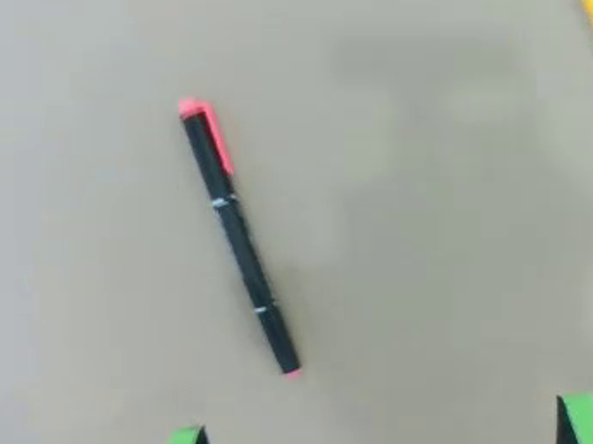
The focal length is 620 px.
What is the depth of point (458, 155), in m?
0.269
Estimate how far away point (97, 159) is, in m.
0.288
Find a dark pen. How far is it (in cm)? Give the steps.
Position in the image: (196, 116)
Opposite edges: (192, 101), (286, 372)
Span in the image = sqrt((286 - 192)^2 + (372 - 101)^2) = 287 px
Physical span: about 13.3 cm
Depth = focal length * physical span / span in the image = 620 * 13.3 / 287 = 28.7 cm
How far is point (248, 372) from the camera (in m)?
0.296
